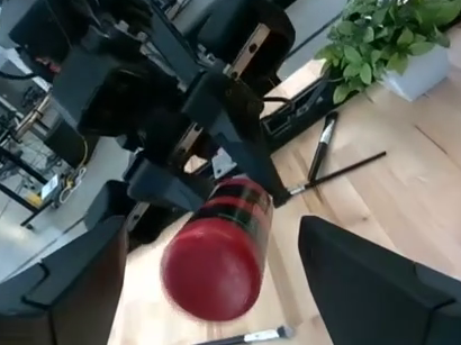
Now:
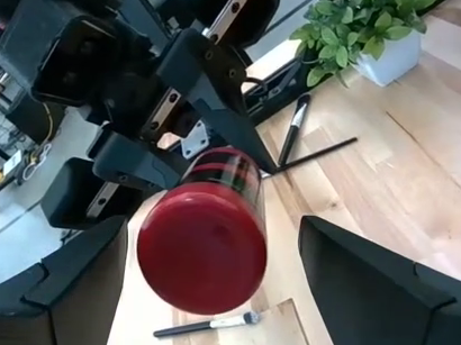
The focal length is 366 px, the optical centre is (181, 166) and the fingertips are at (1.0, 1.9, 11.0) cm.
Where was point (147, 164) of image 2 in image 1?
[175, 188]
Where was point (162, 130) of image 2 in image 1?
[189, 155]
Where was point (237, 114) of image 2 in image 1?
[254, 143]
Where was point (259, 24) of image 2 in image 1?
[275, 59]
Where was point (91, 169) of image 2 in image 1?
[126, 191]
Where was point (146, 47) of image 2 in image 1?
[174, 84]
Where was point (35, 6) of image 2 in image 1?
[81, 58]
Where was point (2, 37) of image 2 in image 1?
[54, 82]
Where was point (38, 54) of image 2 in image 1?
[83, 99]
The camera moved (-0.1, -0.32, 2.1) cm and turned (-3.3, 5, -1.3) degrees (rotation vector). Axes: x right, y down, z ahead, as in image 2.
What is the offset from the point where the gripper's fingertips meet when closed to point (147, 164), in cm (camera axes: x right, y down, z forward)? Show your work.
Same point in image 1: (175, 188)
Lens distortion: small
Without the rotation = (175, 188) rotated by (3.3, -5, 1.3) degrees = (143, 166)
Parallax in x = 143 - 147 = -4 px, too small to triangulate
Estimated depth ≈ 19.9 cm
Right of the camera = (x - centre x) × depth / focal length = (147 - 181) × 19.9 / 366 = -1.8 cm
Down from the camera = (y - centre y) × depth / focal length = (164 - 166) × 19.9 / 366 = -0.1 cm
Offset = (right, down, depth) - fingertips = (-1.8, -0.1, 19.9) - (1.0, 1.9, 11.0) = (-2.8, -2.0, 8.9) cm
Between the fingers? no
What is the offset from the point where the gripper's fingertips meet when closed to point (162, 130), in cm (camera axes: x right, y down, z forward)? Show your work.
Same point in image 1: (189, 155)
Lens distortion: small
Without the rotation = (189, 155) rotated by (3.3, -5, 1.3) degrees = (157, 134)
Parallax in x = 157 - 162 = -5 px, too small to triangulate
Estimated depth ≈ 22.5 cm
Right of the camera = (x - centre x) × depth / focal length = (162 - 181) × 22.5 / 366 = -1.2 cm
Down from the camera = (y - centre y) × depth / focal length = (130 - 166) × 22.5 / 366 = -2.2 cm
Offset = (right, down, depth) - fingertips = (-1.2, -2.2, 22.5) - (1.0, 1.9, 11.0) = (-2.2, -4.1, 11.5) cm
Between the fingers? no
